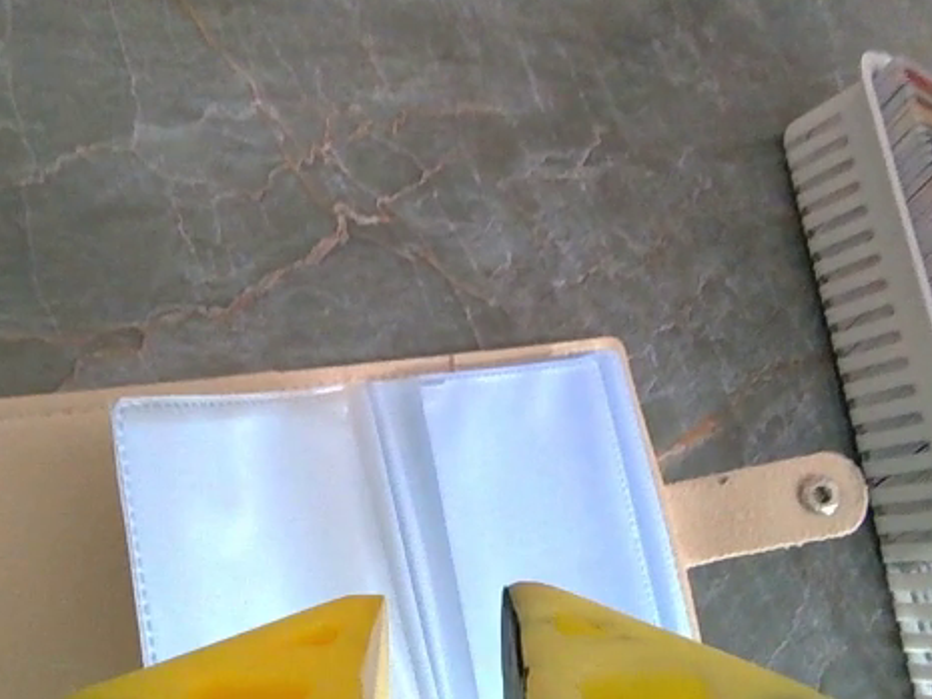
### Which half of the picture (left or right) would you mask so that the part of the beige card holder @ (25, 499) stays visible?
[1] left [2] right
2

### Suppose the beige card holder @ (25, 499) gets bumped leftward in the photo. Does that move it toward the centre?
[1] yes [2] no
2

